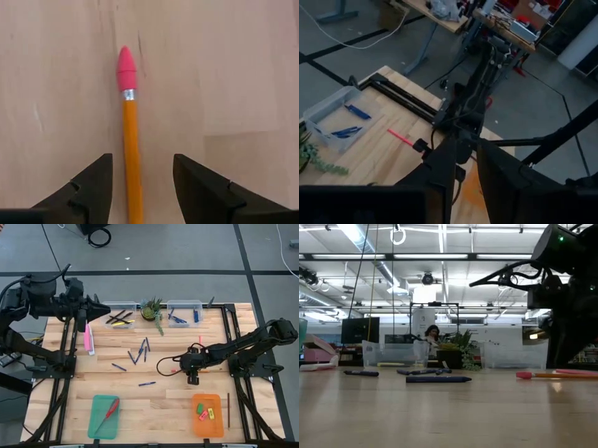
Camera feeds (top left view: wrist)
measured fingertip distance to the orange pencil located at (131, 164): 0.5 inches
